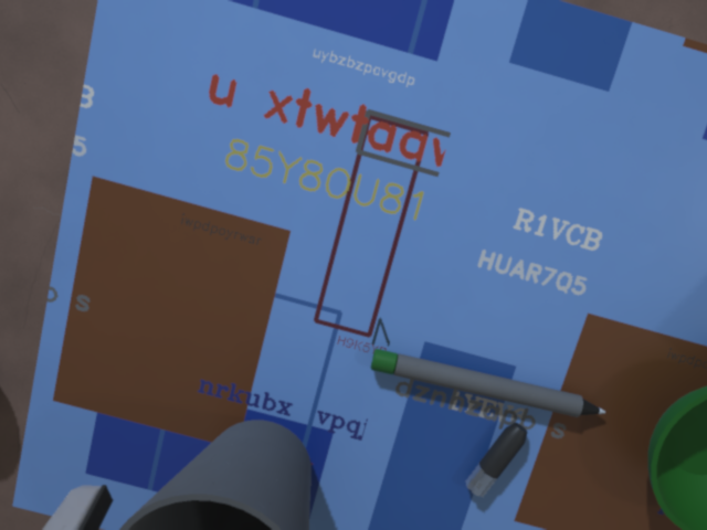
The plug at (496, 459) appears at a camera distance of 32.2 centimetres.
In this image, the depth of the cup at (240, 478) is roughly 26.5 centimetres.
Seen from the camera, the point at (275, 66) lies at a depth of 30.5 centimetres.
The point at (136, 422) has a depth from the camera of 35.1 centimetres.
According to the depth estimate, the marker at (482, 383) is 31.5 centimetres from the camera.
